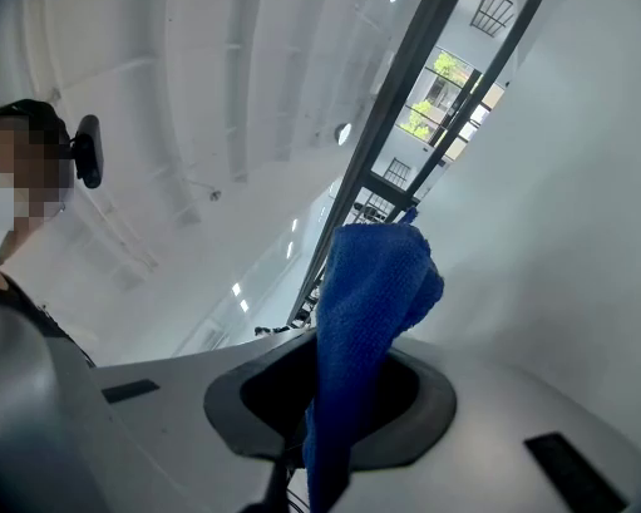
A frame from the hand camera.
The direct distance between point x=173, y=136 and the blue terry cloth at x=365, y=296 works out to 3.19 metres.
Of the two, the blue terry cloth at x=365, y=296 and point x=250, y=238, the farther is point x=250, y=238.
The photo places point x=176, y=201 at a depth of 2.60 metres.
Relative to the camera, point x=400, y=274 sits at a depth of 0.08 metres.
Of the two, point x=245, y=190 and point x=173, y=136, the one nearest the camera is point x=173, y=136.
